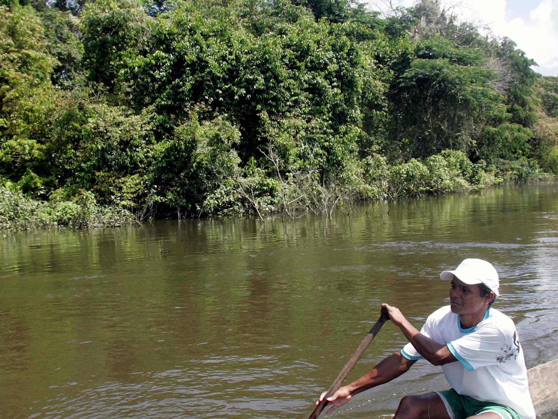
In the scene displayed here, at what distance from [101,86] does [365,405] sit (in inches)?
712

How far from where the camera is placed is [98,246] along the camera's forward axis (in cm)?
1382

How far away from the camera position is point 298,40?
69.1ft

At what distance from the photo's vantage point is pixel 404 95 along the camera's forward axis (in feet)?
94.4

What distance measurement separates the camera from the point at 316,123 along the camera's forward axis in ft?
67.6

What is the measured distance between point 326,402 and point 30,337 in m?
4.25

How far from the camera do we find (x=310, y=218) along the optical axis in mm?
19249

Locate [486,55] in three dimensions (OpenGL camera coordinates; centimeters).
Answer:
(1176, 869, -3485)

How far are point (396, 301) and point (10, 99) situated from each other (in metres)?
18.2

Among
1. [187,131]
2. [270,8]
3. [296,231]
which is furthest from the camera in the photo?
[270,8]

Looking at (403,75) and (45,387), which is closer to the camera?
(45,387)

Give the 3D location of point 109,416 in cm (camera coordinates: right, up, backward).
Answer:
(-127, -155, -442)

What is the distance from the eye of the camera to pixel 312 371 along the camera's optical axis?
5.21 metres

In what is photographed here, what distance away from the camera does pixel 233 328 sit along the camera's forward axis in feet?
21.9

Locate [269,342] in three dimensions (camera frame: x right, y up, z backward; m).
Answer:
(-0.09, -1.36, -6.07)

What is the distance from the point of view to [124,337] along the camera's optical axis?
6418 mm

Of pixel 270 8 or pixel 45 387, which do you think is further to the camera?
pixel 270 8

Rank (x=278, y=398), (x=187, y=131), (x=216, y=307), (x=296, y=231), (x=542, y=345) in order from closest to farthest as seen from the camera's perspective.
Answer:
1. (x=278, y=398)
2. (x=542, y=345)
3. (x=216, y=307)
4. (x=296, y=231)
5. (x=187, y=131)

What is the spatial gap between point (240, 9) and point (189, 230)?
992 cm

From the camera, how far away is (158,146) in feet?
62.6

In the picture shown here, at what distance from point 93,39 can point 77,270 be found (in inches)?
502

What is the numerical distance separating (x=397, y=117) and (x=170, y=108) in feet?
41.9

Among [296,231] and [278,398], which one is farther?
[296,231]
